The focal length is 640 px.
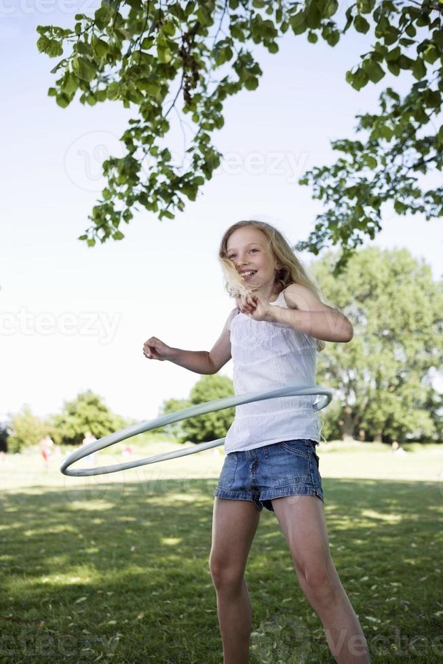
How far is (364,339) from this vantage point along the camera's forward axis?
1971 inches

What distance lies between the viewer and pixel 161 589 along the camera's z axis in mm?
5508

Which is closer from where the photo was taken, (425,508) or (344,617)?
(344,617)

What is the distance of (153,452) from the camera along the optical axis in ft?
86.7

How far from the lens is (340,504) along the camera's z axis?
1239 centimetres

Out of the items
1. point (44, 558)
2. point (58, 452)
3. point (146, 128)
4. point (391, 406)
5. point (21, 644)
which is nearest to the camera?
point (21, 644)

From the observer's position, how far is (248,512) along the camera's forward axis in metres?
2.87

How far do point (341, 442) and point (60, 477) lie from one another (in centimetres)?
3094

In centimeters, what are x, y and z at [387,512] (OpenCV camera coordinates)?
(292, 318, 1127)

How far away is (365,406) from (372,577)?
4543cm

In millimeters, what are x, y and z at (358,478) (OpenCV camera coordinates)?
(4286, 4572, 20062)

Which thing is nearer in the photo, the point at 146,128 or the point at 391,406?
the point at 146,128

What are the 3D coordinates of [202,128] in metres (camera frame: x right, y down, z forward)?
(-0.18, -1.93, 6.06)

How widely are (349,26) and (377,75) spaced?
0.36m

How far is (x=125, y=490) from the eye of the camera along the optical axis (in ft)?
54.7

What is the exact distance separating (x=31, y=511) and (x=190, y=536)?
435cm

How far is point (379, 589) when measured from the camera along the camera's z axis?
5.49 m

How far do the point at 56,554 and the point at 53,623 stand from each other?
9.38 ft

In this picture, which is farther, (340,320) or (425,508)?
(425,508)

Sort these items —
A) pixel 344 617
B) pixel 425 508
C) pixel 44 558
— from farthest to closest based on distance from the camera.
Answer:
pixel 425 508 > pixel 44 558 > pixel 344 617

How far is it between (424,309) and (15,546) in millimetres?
46962

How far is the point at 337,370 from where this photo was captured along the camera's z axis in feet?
163

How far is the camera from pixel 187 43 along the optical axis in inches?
180
